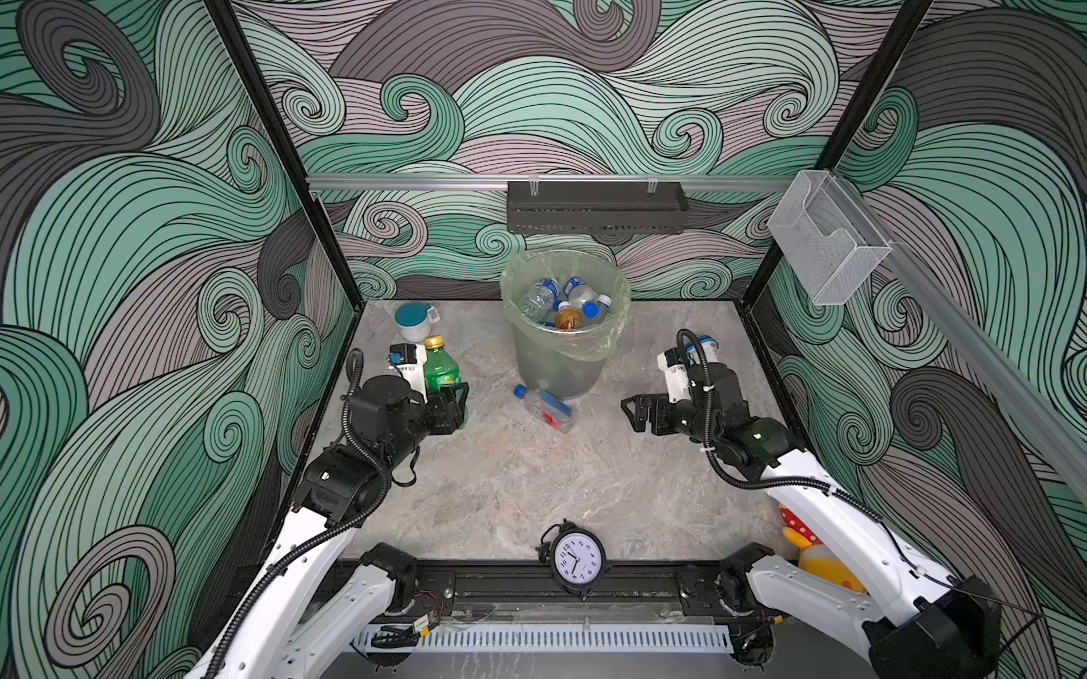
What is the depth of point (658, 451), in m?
0.93
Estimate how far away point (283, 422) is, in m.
0.93
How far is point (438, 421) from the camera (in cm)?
61.3
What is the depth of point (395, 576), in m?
0.64
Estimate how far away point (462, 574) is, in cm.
78.1
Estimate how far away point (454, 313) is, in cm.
121.8
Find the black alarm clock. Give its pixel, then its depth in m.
(578, 559), 0.763 m
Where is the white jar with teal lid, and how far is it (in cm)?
(414, 319), 109.5 cm
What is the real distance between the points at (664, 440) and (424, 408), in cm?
59.1
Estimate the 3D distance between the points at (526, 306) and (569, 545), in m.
0.48
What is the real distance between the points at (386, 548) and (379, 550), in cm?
1.3
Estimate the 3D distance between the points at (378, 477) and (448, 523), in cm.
42.1
